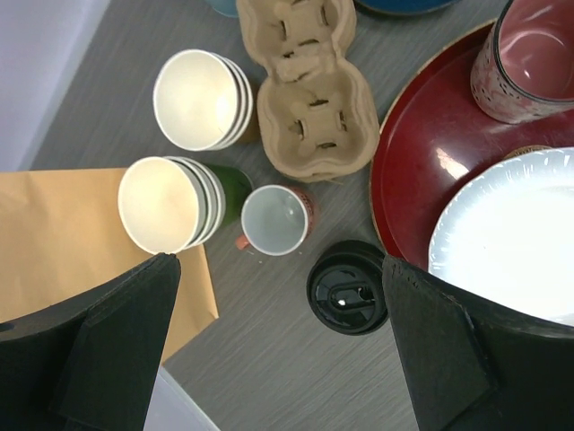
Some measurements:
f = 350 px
* **distance between the point at <305, 318> and the point at <32, 187> (cm):** 31.4
* **lens-to-point at <32, 187> distance (cm):** 27.0
* **further back: the point at <561, 145> or the point at <305, 318>:** point at <305, 318>
* **the point at <261, 229> depth from viewpoint (cm):** 36.7
* **the point at <422, 105> depth estimate (cm):** 35.3
* **true distance the point at <261, 229> to the point at <59, 143> (cm):** 38.8
